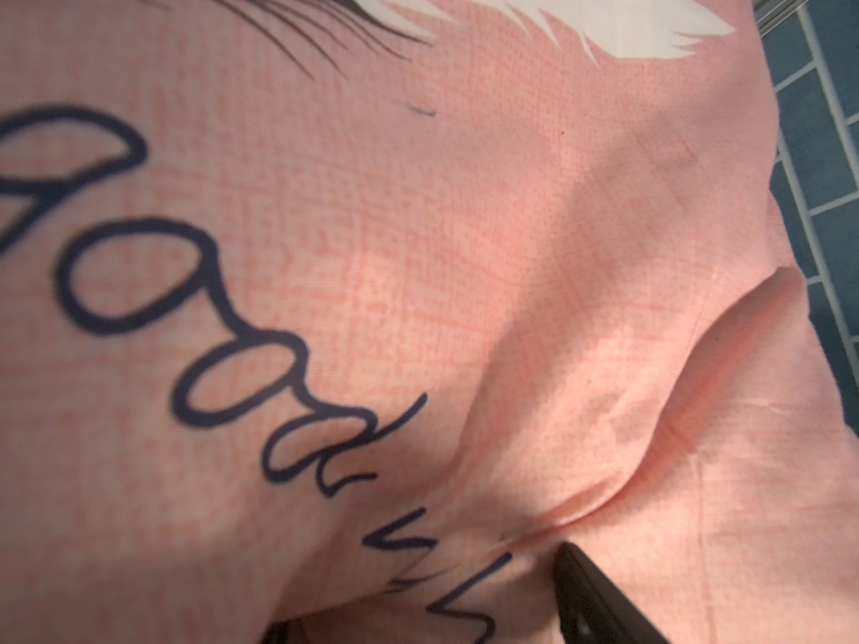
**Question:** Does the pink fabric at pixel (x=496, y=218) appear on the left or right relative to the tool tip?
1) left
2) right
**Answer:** 2

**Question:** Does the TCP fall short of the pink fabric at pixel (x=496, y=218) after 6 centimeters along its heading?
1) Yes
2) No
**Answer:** 2

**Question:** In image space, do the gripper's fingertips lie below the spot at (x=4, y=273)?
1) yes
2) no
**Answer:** 1

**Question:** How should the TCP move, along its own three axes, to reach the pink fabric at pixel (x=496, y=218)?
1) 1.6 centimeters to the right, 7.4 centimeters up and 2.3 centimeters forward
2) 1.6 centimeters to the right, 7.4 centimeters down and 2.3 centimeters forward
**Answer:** 1

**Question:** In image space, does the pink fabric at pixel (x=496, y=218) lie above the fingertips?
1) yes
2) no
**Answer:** 1

